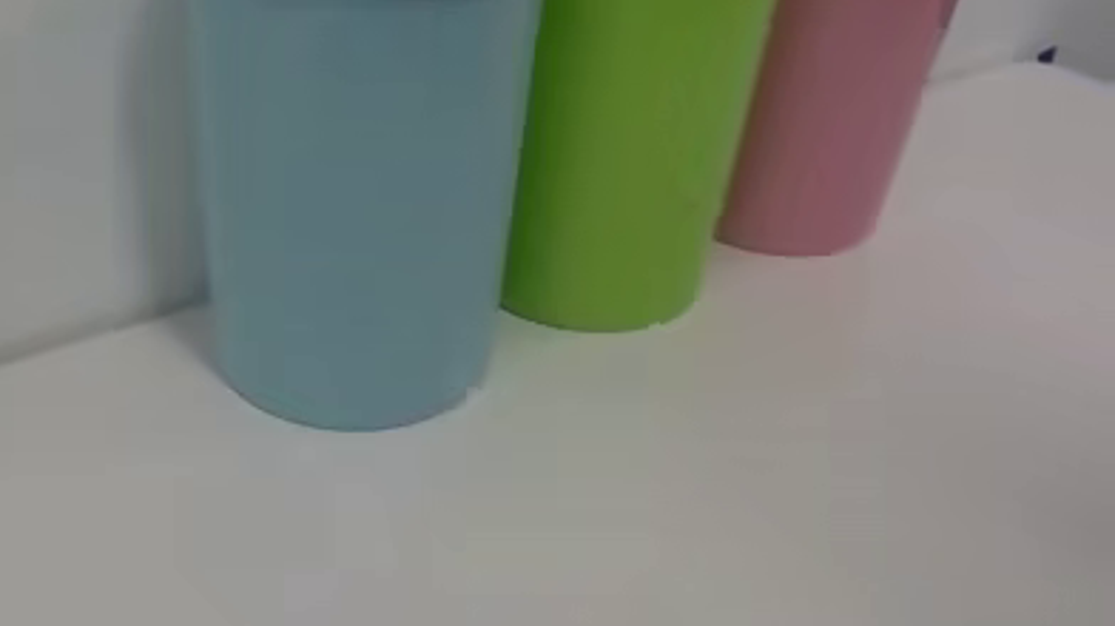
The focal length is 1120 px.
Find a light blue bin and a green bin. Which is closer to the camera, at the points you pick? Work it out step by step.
Light blue bin: at (359, 98), depth ≈ 44.8 cm
Green bin: at (658, 15), depth ≈ 52.4 cm
Compare the depths: 44.8 < 52.4
Closer: light blue bin
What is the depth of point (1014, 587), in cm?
48.5
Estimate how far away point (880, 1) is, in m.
0.617
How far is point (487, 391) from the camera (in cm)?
59.1
